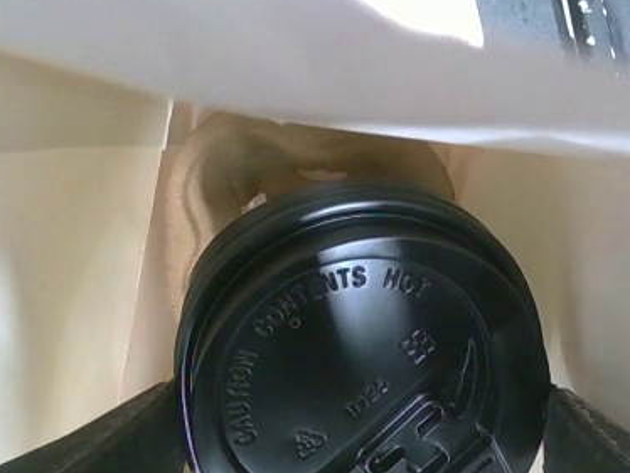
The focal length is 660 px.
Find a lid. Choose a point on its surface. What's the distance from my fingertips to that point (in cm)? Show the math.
Where the fingertips would meet: pixel (361, 401), depth ≈ 14.8 cm
Lid: pixel (363, 367), depth ≈ 13.7 cm
Forward = object depth - fingertip depth = 13.7 - 14.8 = -1.1 cm
Right of the fingertips ≈ 0.1 cm
Down from the fingertips ≈ -0.9 cm
Total distance = sqrt(forward^2 + right^2 + down^2) = sqrt((-1.1)^2 + 0.1^2 + (-0.9)^2) = 1.4 cm
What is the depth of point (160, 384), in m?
0.138
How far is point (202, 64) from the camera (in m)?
0.261
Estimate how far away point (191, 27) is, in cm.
25.8
